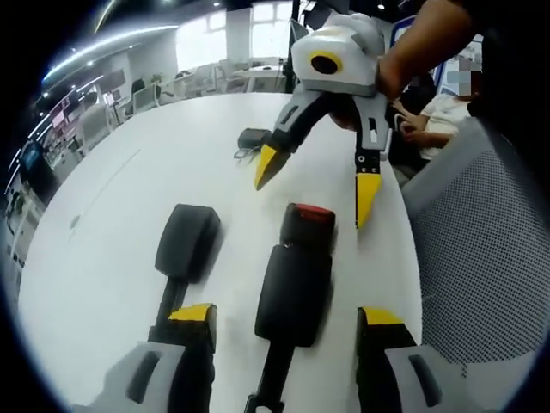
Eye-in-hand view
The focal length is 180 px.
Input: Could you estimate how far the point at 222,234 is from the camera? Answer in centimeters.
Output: Maybe 18.9 cm.
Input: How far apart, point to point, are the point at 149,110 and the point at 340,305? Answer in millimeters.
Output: Roughly 1111 mm.
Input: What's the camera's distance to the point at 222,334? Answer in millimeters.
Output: Estimated at 127 mm.
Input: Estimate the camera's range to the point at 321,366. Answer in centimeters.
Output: It's 11.1 cm away.
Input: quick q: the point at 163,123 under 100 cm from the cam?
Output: Yes
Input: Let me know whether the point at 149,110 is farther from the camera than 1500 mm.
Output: No
